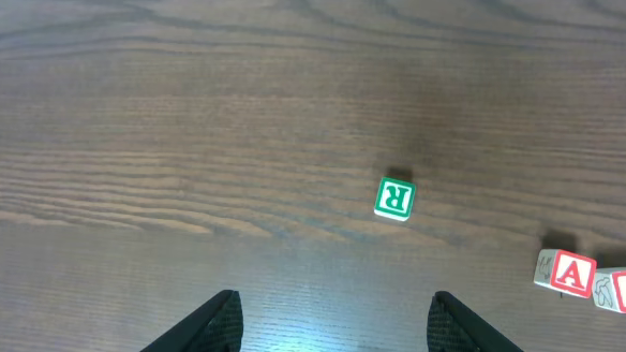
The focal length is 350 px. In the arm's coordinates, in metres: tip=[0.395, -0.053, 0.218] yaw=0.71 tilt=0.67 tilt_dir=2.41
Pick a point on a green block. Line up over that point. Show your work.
Green block: pixel (397, 190)
Where the gripper would land: (355, 272)
Error right in the image ≈ 0.037 m
Error up in the image ≈ 0.069 m
Image right, in the arm's axes = (cos(yaw), sin(yaw)) = (cos(0.71), sin(0.71)) = (0.758, 0.652)
Image up, in the arm's axes = (-sin(yaw), cos(yaw)) = (-0.652, 0.758)
Move = error right · image right + error up · image up = 0.037 · (0.758, 0.652) + 0.069 · (-0.652, 0.758) = (-0.017, 0.076) m
New position = tip + move = (0.395, -0.053) + (-0.017, 0.076) = (0.378, 0.023) m
Distance to move = √((-0.017)² + 0.076²) = 0.078 m
Lined up already (within 0.02 m)? 0.078 ≥ 0.02, so no
